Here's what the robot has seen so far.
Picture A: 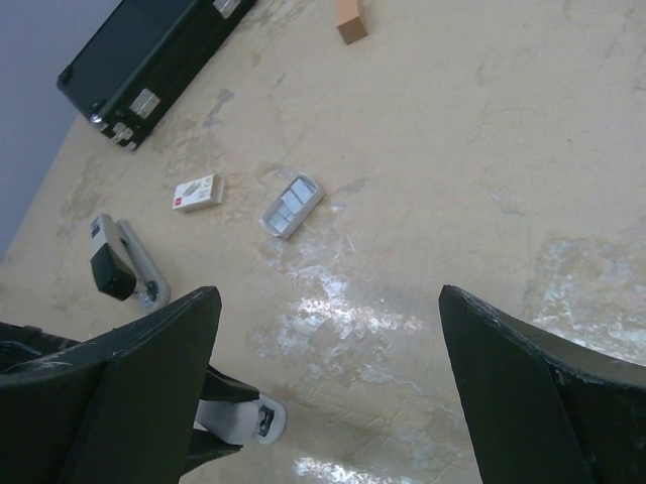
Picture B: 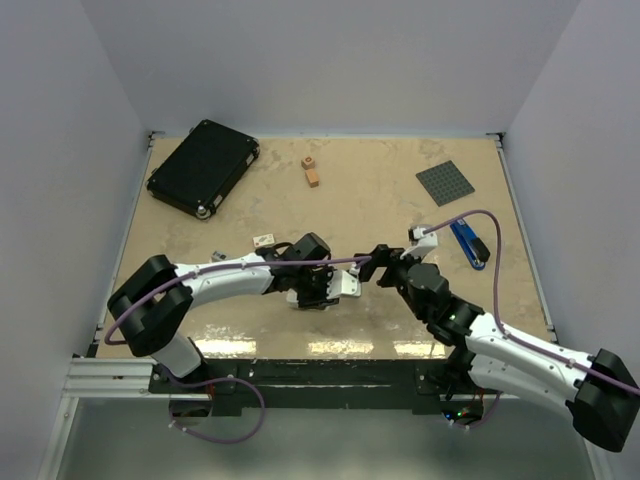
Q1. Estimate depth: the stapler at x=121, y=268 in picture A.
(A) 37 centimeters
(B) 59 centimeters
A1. (A) 37 centimeters

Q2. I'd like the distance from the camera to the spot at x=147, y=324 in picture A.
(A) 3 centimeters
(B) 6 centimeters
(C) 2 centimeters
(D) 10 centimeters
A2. (D) 10 centimeters

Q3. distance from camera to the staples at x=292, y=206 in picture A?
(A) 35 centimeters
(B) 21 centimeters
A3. (A) 35 centimeters

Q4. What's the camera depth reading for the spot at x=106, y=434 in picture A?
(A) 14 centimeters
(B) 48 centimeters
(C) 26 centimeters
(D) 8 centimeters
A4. (D) 8 centimeters

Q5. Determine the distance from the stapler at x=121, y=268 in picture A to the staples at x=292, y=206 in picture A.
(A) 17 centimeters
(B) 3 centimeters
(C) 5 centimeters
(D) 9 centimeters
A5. (A) 17 centimeters

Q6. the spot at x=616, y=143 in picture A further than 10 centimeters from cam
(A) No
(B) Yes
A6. (B) Yes

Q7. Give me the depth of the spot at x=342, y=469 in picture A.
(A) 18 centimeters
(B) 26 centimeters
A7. (B) 26 centimeters

